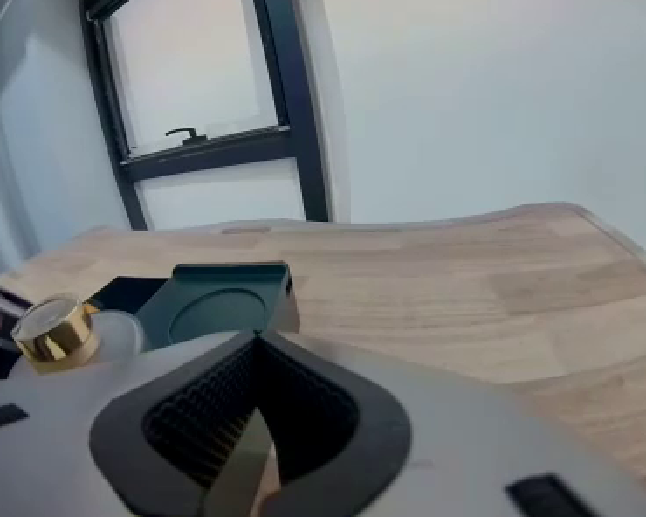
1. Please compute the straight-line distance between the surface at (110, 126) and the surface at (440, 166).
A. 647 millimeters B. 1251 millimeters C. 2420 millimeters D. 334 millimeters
B
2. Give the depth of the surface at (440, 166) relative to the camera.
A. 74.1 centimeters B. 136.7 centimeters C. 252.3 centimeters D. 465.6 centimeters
A
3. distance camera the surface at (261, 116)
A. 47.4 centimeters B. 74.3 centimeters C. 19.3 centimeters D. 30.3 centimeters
B
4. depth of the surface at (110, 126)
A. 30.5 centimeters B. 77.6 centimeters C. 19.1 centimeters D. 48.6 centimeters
B
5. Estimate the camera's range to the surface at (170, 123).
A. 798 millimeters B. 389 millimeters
A
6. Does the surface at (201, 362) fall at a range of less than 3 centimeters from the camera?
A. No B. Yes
A
